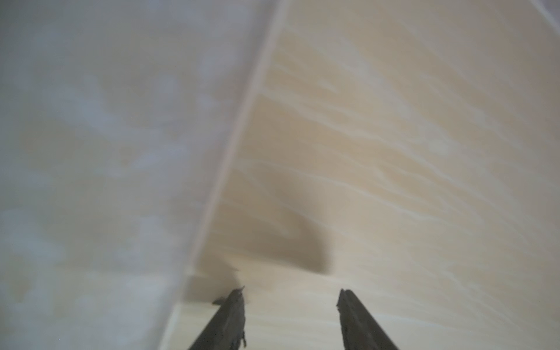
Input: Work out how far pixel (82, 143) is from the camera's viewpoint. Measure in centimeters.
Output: 7.4 centimeters
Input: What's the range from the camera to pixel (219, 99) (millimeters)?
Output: 79 millimeters
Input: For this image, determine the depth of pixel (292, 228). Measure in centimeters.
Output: 10.0 centimeters
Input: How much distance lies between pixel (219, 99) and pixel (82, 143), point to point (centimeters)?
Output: 5.4 centimeters
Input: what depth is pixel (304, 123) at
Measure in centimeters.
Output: 8.7 centimeters
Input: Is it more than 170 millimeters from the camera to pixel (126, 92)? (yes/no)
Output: no
